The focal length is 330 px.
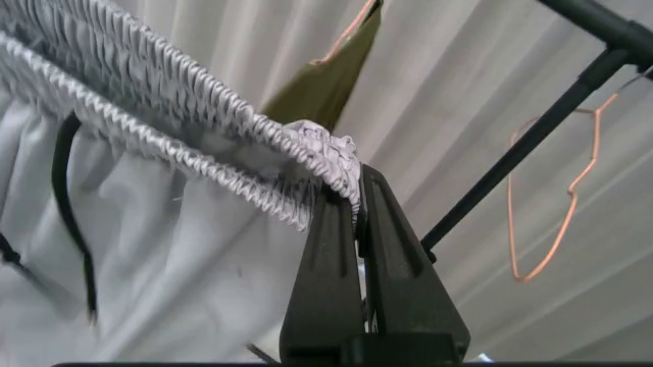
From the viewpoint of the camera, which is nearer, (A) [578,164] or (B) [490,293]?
(A) [578,164]

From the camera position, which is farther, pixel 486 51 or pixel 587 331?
pixel 587 331

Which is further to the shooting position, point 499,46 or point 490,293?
point 490,293

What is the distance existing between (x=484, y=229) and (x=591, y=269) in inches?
13.27

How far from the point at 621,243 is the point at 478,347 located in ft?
2.17

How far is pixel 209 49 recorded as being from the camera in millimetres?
1241

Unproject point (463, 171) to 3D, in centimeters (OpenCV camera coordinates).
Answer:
(45.8, -3.8, 108.5)

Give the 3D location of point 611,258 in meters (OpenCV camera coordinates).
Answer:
(0.892, 0.234, 1.011)

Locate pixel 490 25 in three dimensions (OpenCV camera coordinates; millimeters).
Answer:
(442, -420, 872)

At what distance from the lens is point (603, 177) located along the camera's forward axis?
0.93 metres

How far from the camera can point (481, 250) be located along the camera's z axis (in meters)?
1.19

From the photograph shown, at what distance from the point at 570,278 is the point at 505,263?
201 millimetres

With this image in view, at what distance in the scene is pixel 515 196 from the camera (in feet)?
3.48

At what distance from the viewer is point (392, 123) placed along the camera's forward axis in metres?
1.09

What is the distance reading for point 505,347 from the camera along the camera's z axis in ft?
4.35

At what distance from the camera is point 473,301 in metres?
1.28

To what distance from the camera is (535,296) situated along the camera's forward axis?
116.3 cm

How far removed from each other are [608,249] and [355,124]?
0.88 metres

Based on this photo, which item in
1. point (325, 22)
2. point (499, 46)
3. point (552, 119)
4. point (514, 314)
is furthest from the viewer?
point (514, 314)

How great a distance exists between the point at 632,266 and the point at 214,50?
157.4cm

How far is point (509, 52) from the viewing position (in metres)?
0.88

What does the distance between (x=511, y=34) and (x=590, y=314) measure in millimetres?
983

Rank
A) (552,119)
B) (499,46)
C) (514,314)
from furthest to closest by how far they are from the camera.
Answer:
(514,314)
(499,46)
(552,119)
